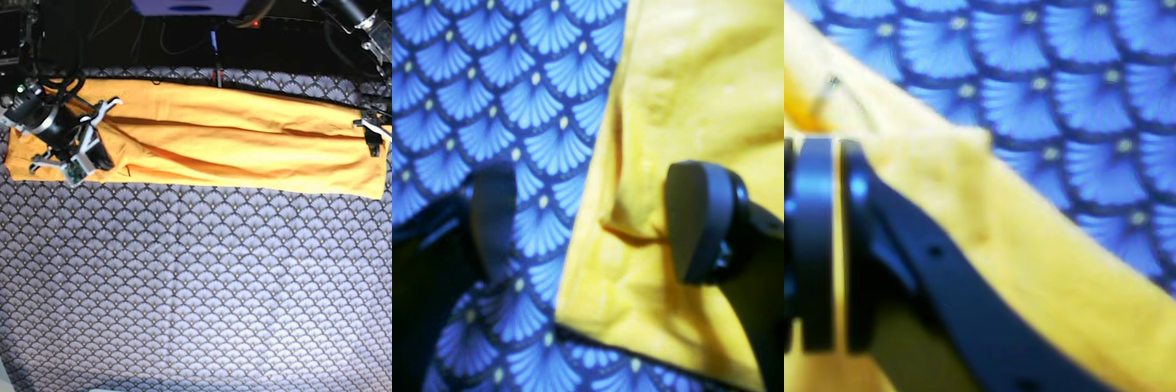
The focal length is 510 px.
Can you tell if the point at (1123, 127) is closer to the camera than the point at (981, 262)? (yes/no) no
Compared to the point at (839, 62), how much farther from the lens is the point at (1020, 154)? 3.8 centimetres
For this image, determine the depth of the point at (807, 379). 14.9 centimetres
